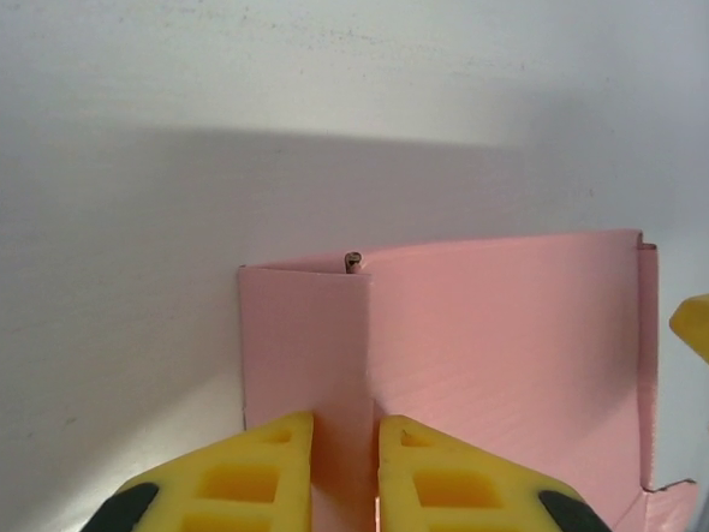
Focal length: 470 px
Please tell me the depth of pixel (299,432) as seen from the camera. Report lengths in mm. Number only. 81
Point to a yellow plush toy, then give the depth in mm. No yellow plush toy in view
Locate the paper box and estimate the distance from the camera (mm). (504,348), 113 millimetres
